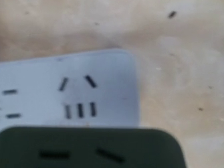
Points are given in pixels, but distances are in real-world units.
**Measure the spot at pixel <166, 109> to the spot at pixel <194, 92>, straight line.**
0.8in

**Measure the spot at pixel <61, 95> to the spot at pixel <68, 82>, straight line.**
0.3in

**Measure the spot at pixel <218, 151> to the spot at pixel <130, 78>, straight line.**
3.2in

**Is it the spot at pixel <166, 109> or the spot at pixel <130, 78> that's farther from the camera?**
the spot at pixel <166, 109>

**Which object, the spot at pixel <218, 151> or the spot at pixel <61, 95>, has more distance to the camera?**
the spot at pixel <218, 151>

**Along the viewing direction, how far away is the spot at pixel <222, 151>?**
8.1in

